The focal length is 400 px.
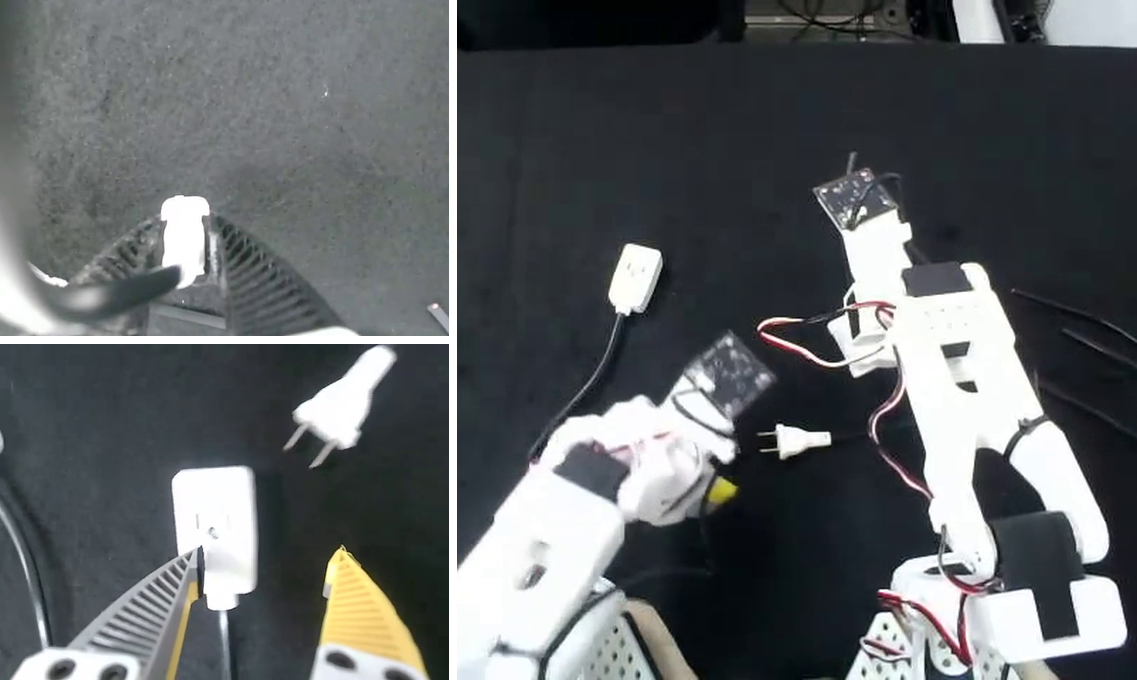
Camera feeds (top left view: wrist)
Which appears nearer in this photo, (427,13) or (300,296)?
(300,296)

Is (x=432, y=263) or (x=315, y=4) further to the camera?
(x=432, y=263)

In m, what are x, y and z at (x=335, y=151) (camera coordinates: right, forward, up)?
(0.043, 0.160, 0.007)

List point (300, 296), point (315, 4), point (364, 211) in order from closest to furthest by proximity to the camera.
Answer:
point (300, 296) < point (315, 4) < point (364, 211)

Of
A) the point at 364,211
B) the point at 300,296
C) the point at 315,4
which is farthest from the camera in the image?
the point at 364,211

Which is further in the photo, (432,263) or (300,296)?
(432,263)

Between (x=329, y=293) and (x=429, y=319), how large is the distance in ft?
0.155

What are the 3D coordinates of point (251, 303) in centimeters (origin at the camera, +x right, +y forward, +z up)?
(0.6, 9.4, -3.1)

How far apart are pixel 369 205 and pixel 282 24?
7.9 centimetres

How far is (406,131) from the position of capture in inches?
6.29

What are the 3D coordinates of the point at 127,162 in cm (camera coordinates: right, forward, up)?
(-3.7, 15.4, 0.2)

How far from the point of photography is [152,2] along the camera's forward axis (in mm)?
141

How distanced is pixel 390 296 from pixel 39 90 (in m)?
0.164

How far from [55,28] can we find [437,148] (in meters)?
0.150

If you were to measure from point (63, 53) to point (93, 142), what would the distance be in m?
0.033

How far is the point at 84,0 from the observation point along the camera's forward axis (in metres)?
0.139

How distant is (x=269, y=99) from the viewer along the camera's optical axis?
15.2 centimetres

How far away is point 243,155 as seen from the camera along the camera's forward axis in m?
0.157

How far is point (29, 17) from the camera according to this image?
0.139m

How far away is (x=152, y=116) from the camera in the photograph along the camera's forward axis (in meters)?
0.151

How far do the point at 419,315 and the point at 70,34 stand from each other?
0.600 feet

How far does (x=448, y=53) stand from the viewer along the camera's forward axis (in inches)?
6.05

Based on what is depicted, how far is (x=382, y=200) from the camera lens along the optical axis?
6.55 inches
